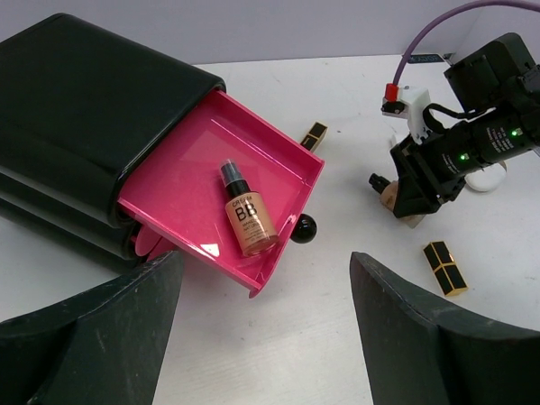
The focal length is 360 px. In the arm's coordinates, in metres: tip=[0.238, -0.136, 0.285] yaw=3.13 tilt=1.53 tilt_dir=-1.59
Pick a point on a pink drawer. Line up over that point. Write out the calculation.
Pink drawer: at (188, 176)
Spot straight below the gripper: (221, 391)
Gap right in the image ≈ -0.058 m
Gap up in the image ≈ 0.165 m
Image right, in the arm's axes = (cos(yaw), sin(yaw)) = (cos(3.13), sin(3.13)) = (-1.000, 0.012)
Image up, in the arm's axes = (-sin(yaw), cos(yaw)) = (-0.012, -1.000)
Move = gap right · image right + gap up · image up = -0.058 · (-1.000, 0.012) + 0.165 · (-0.012, -1.000) = (0.056, -0.166) m
Target = tip + move = (0.238, -0.136) + (0.056, -0.166) = (0.294, -0.302) m
Length of the move = √(0.056² + (-0.166)²) = 0.175 m
Lined up before the move (within 0.02 m)? 0.175 ≥ 0.02, so no
